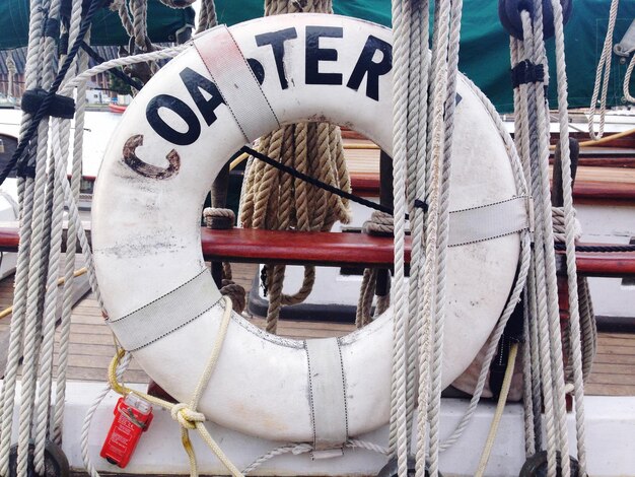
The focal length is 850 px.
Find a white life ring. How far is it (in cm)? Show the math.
Position in the image: (184, 182)
Edges: (269, 17), (281, 437)
Apparent span = sqrt((281 - 269)^2 + (437 - 17)^2) = 420 px
Actual span: about 73.0 cm
Distance = focal length * actual span / apparent span = 850 * 73.0 / 420 = 147.7 cm
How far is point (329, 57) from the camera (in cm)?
146.1
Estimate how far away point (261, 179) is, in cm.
177.8
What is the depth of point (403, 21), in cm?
135.3
